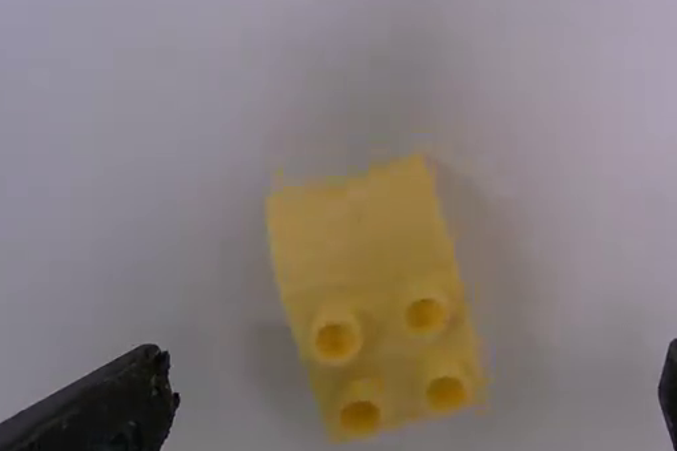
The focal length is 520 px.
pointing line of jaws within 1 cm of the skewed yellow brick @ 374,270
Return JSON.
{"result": false}
